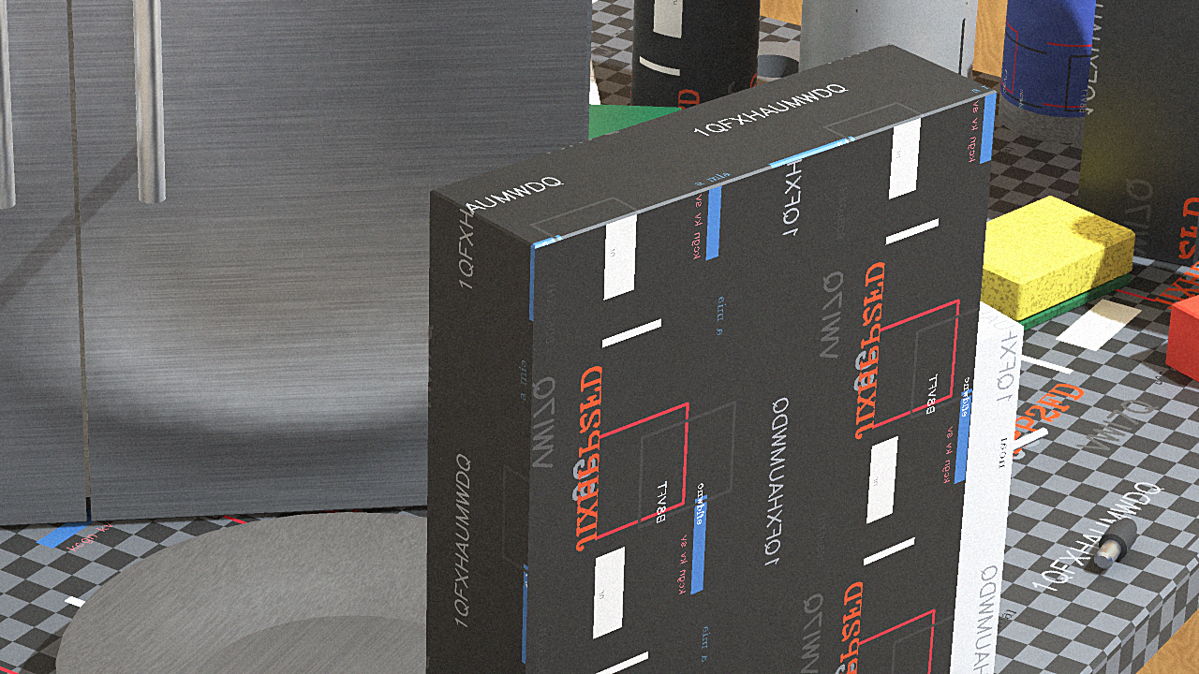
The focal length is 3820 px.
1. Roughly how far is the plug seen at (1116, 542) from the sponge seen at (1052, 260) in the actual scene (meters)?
Best guess: 0.24 m.
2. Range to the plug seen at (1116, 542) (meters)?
Estimated at 1.64 m.
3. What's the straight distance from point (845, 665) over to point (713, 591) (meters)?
Estimated: 0.09 m.
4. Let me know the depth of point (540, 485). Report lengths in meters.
Roughly 1.28 m from the viewpoint.
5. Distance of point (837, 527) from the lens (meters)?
1.40 m, roughly.
